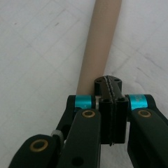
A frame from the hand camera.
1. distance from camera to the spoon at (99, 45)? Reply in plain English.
I'd estimate 10.1 cm.
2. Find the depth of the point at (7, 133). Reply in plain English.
Its depth is about 12.7 cm.
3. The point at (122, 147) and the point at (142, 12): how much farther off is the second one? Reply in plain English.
It's 2.4 cm deeper.
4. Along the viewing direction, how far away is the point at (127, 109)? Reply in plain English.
Maybe 7.2 cm.
